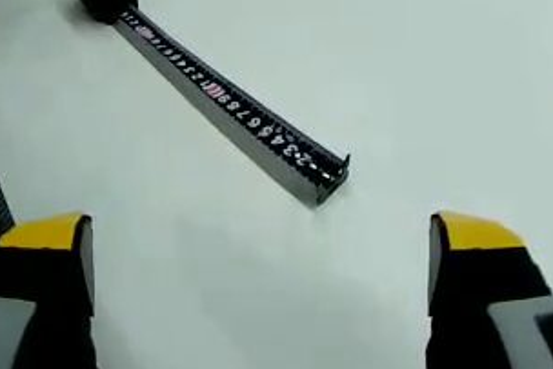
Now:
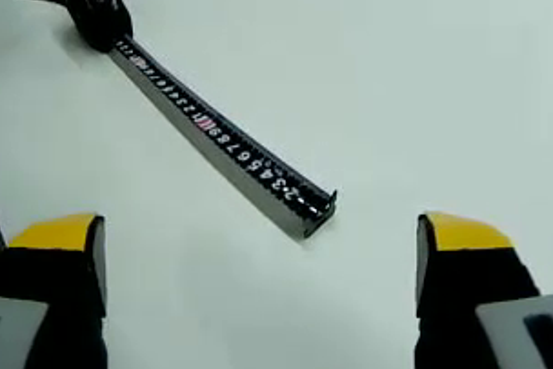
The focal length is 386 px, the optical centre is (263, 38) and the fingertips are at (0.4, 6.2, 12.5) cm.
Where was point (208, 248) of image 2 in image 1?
[218, 219]
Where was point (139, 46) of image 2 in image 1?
[144, 16]
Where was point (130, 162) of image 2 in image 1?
[137, 133]
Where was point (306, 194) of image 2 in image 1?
[319, 160]
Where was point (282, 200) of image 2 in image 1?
[294, 167]
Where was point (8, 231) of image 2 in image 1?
[16, 212]
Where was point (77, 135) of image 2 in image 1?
[84, 109]
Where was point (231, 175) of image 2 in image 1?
[241, 142]
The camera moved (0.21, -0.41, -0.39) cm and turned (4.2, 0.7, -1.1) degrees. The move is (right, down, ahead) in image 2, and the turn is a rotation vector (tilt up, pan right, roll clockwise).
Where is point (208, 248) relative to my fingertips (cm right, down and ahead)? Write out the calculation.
In image 1: (218, 219)
Lens distortion: too large to triangulate
Depth by eye: about 18.9 cm
Right of the camera: about -3.0 cm
Down from the camera: about 11.6 cm
Offset = (right, down, depth) - fingertips = (-3.0, 11.6, 18.9) - (0.4, 6.2, 12.5) = (-3.4, 5.4, 6.4) cm
Between the fingers? no
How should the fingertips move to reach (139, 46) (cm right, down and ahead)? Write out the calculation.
In image 1: (144, 16)
Lens distortion: small
With the camera's turn undone = (144, 16) rotated by (-4.2, -0.7, 1.1) degrees = (139, 42)
Disparity in y = 42 - 46 = -4 px, too small to triangulate
Depth by eye: about 33.4 cm
Right of the camera: about -11.2 cm
Down from the camera: about 0.7 cm
Offset = (right, down, depth) - fingertips = (-11.2, 0.7, 33.4) - (0.4, 6.2, 12.5) = (-11.6, -5.5, 20.9) cm
Between the fingers? no
